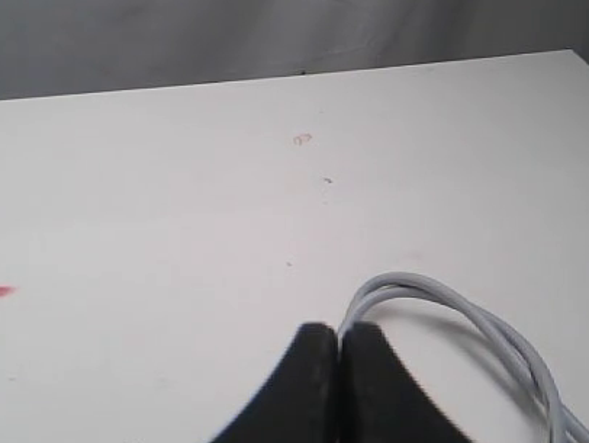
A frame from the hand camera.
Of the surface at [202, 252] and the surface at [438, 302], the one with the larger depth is the surface at [202, 252].
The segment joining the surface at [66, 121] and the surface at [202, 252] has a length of 23.9 centimeters.
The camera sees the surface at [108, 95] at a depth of 66.0 centimeters.
